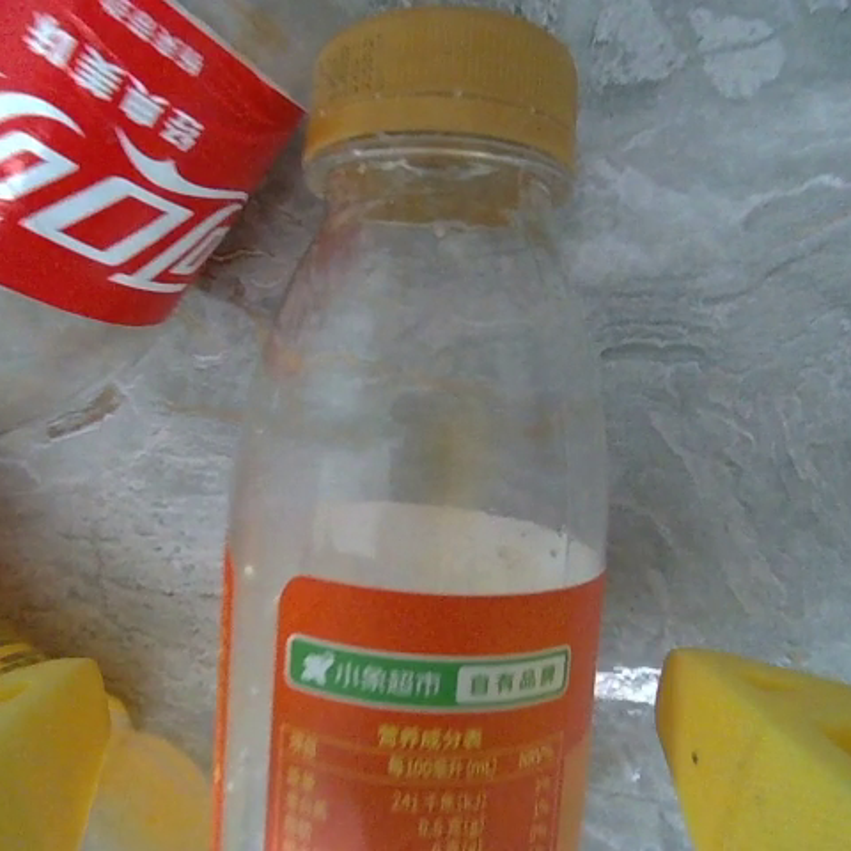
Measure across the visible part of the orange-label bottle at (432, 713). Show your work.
Physical size ≈ 4.3 cm
Edge pixels: (273, 713), (591, 713)
Apparent size = 591 − 273 = 318 px
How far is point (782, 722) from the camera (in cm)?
6.9
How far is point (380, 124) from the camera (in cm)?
9.3
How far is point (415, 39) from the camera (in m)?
0.089
